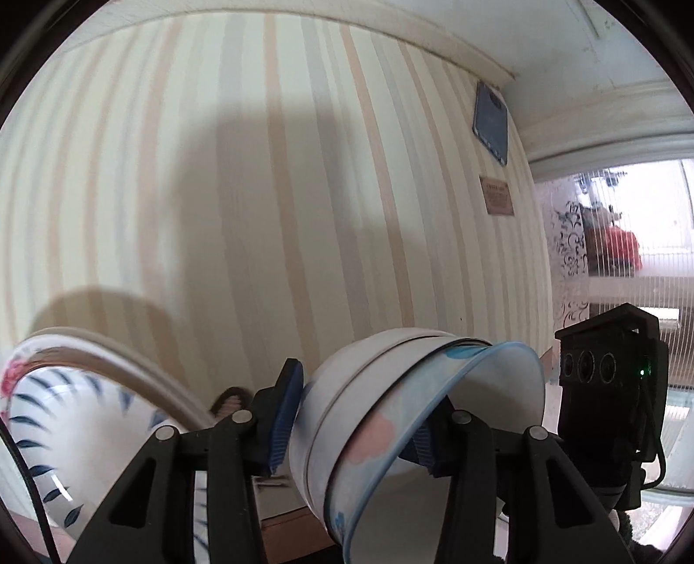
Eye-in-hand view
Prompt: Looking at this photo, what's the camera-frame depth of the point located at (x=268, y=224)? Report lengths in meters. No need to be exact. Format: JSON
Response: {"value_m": 0.17}

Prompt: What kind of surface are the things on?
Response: A cream surface with stripes

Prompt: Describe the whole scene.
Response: A black gripper is at a stack of pale bowls, the nearest with a light blue rim, over a surface with long stripes. Dishes with dark blue leaf-like marks are at the lower left, and a dark phone-like object is near the far edge. A bright window area is on the right.

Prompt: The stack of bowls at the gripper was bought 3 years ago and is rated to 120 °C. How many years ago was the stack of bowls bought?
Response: The stack of bowls was bought 3 years ago.

